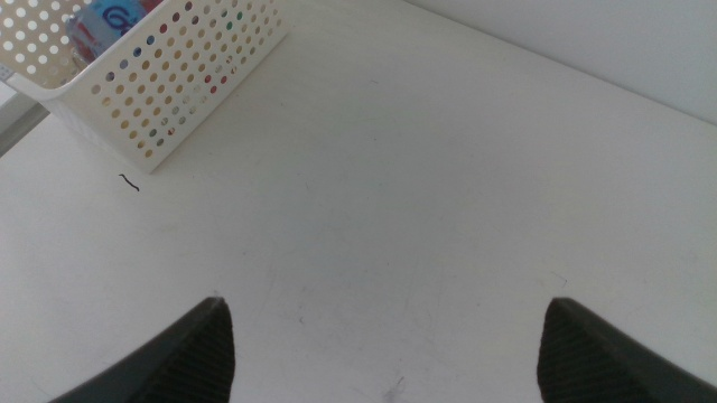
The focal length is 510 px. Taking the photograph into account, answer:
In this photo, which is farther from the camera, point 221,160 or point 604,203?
point 221,160

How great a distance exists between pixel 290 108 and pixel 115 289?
0.242m

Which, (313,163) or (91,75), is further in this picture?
(313,163)

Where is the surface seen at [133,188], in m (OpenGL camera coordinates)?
(-0.213, 0.015, -0.498)

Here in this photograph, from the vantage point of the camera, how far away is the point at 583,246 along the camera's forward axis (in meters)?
0.428

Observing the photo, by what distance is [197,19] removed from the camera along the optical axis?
45.6 centimetres

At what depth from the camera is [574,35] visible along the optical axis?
1.631ft

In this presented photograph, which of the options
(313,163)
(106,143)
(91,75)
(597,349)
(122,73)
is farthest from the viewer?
(313,163)

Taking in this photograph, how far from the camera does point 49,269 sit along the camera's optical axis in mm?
464

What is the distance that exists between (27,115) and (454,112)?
1.520ft

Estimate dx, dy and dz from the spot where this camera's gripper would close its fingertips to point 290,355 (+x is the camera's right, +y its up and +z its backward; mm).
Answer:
(-55, -89, -286)

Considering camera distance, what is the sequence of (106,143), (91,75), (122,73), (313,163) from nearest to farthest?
(91,75), (122,73), (106,143), (313,163)

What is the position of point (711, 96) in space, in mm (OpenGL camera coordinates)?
(326, 97, -457)

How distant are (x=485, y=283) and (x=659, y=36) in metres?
0.267

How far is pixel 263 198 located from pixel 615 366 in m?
0.415

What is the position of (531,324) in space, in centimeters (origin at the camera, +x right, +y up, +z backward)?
(14.2, -9.5, -40.0)

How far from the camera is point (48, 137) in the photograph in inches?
21.32

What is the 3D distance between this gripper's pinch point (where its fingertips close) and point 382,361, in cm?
29.2

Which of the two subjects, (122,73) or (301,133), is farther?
(301,133)

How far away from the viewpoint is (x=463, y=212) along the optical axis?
45.4cm

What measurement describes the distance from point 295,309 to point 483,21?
36.6 cm

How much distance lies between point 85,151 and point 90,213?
7.8 centimetres

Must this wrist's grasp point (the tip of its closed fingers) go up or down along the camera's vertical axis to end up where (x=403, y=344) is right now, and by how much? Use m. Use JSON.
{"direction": "down", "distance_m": 0.079}

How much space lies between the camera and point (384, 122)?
0.512 meters

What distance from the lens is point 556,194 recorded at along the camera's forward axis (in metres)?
0.455

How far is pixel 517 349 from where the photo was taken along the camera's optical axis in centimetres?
39.1

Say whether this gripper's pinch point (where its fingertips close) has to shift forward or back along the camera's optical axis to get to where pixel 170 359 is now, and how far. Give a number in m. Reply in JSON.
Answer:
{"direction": "back", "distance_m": 0.032}
